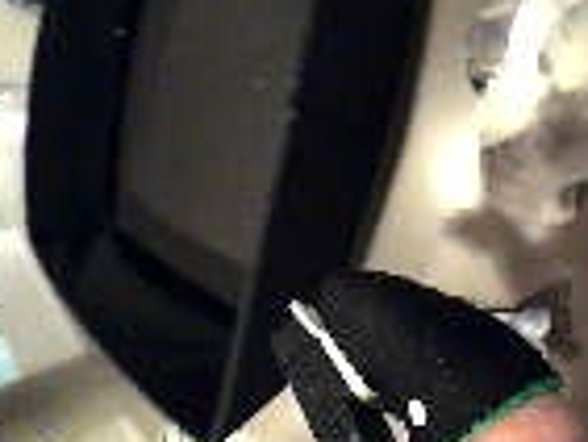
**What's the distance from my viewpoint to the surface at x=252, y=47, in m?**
0.267 m

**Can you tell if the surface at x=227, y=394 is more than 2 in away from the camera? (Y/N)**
Y

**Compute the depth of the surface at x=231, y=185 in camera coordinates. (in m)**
0.299 m

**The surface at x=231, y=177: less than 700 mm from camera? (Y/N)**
Y

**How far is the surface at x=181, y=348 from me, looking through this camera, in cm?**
24.8 cm

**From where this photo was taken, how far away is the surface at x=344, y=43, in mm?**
128 mm

